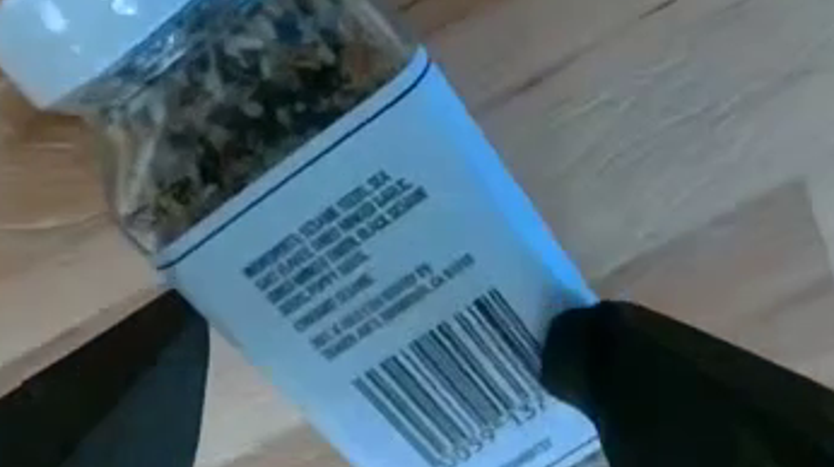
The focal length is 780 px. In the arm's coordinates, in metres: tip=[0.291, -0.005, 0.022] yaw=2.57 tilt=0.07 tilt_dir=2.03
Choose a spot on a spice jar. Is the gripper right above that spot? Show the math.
Spice jar: at (290, 208)
Spot straight below the gripper: (400, 317)
Error right in the picture ≈ -0.015 m
Error up in the picture ≈ 0.022 m
Picture right, in the arm's axes = (cos(yaw), sin(yaw)) = (cos(2.57), sin(2.57)) = (-0.841, 0.541)
Picture up, in the arm's axes = (-sin(yaw), cos(yaw)) = (-0.541, -0.841)
Move = error right × picture right + error up × picture up = -0.015 × (-0.841, 0.541) + 0.022 × (-0.541, -0.841) = (0.001, -0.027) m
Target = tip + move = (0.291, -0.005) + (0.001, -0.027) = (0.292, -0.032) m
Distance to move = √(0.001² + (-0.027)²) = 0.027 m
Lined up (within 0.02 m)? 0.027 ≥ 0.02, so no
